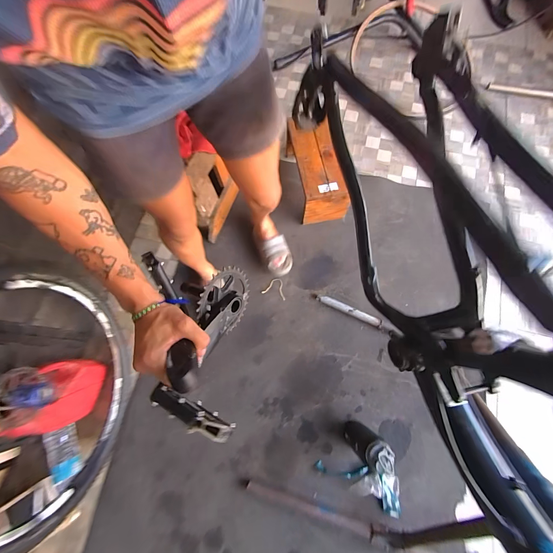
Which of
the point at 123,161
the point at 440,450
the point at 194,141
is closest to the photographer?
the point at 123,161

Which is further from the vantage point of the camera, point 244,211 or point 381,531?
point 244,211

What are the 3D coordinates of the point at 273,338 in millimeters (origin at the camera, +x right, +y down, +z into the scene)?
(-11, 251, 1143)

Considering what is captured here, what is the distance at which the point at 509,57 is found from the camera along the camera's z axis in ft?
5.25

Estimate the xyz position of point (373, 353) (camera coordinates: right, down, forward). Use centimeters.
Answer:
(38.5, 30.8, 112.0)

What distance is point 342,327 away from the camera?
1.14 meters

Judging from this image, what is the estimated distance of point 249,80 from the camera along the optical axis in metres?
0.53

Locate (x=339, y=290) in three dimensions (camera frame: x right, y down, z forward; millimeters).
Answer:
(274, 61, 1223)

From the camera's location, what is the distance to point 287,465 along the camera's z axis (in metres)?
1.01

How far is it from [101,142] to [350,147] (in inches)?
49.92

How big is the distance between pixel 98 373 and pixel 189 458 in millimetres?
461

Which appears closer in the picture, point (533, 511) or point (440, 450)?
point (533, 511)

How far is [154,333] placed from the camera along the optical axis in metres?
0.38

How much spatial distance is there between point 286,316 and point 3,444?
3.507 ft

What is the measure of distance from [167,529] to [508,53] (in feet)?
9.24

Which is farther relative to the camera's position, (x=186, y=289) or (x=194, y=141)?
(x=194, y=141)

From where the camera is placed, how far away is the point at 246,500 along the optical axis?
963mm

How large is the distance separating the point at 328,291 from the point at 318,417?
494mm

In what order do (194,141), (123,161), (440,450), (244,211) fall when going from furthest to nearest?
(244,211) → (440,450) → (194,141) → (123,161)

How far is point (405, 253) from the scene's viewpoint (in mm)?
1276

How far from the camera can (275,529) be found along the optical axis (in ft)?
3.10

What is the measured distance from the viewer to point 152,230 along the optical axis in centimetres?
131.5

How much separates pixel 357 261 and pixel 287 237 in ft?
1.07
